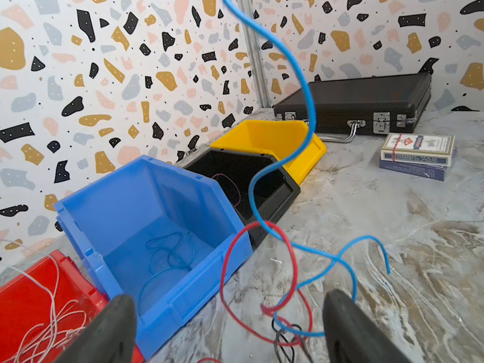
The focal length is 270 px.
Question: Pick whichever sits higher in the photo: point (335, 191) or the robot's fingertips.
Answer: Point (335, 191).

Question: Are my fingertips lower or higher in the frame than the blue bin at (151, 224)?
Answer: Lower.

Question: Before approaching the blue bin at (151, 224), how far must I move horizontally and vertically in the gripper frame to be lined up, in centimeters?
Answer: 13.7 cm to the left, 23.7 cm down.

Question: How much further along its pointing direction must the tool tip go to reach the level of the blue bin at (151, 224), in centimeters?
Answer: Roughly 31.0 cm.

